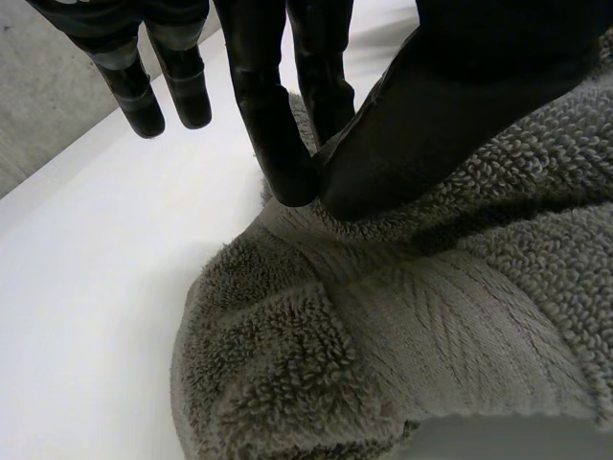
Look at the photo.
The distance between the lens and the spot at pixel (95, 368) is 8.5 inches.
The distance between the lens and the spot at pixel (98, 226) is 13.7 inches.
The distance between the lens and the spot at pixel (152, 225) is 12.1 inches.
